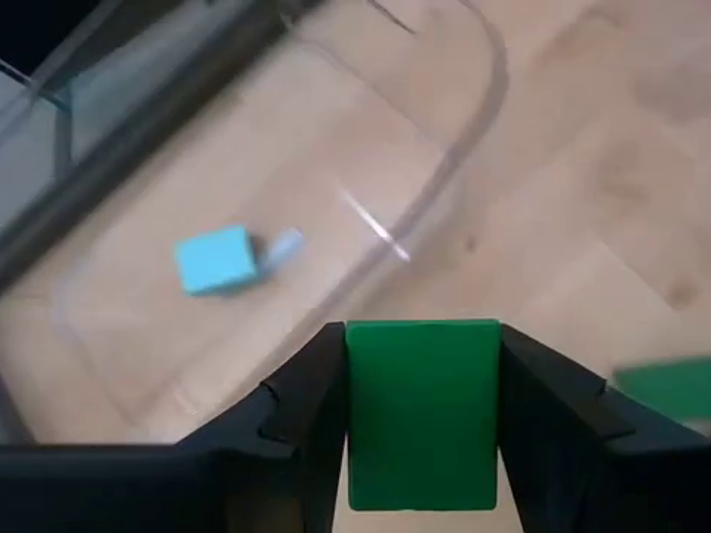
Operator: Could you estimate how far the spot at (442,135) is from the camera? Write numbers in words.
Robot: ten inches
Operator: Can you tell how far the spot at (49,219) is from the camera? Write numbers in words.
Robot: eleven inches
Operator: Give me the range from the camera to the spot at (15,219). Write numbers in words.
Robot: eleven inches
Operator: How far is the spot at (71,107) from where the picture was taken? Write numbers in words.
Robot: twelve inches
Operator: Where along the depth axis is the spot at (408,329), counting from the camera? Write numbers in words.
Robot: four inches
